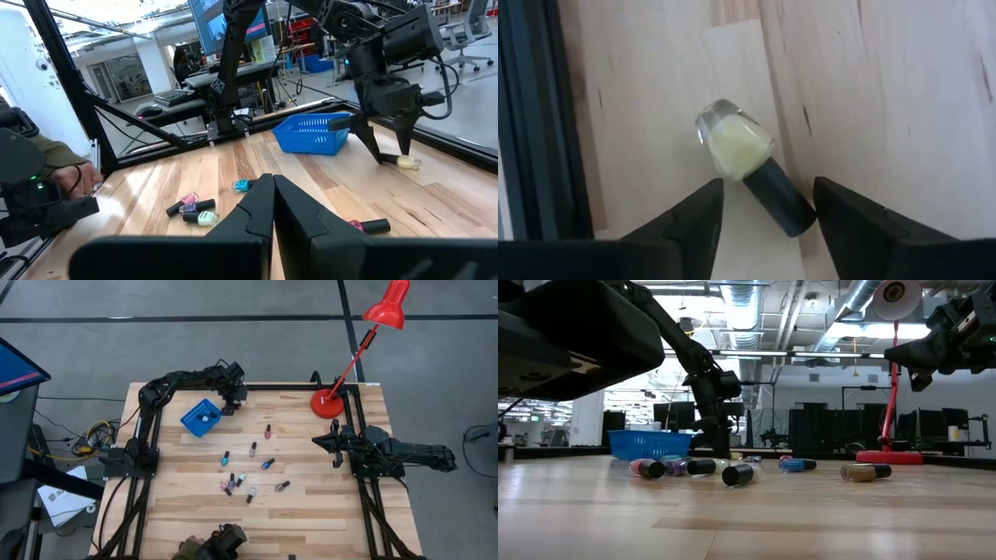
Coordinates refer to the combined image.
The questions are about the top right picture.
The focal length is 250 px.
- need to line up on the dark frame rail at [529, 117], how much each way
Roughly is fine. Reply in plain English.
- You point straight at the dark frame rail at [529, 117] after moving 104 mm left and 29 mm up.
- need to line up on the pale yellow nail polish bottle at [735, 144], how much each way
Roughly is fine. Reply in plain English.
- You point straight at the pale yellow nail polish bottle at [735, 144] after moving 15 mm left and 23 mm up.
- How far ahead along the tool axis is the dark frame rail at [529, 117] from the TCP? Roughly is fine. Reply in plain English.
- Along the gripper's pointing direction, the dark frame rail at [529, 117] lies ahead of the fingertips by 7 mm.
